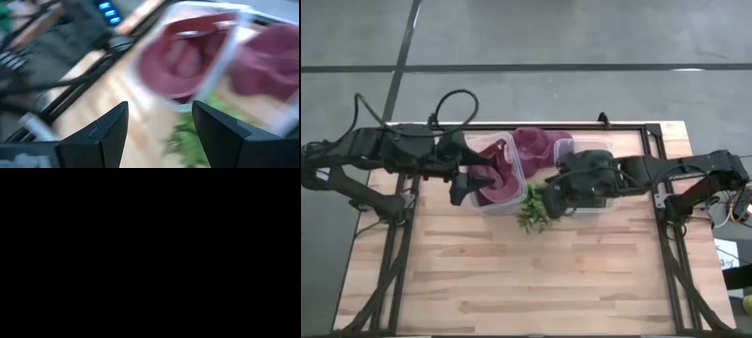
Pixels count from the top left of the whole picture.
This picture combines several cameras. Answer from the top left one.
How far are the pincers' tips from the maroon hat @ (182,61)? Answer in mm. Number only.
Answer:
266
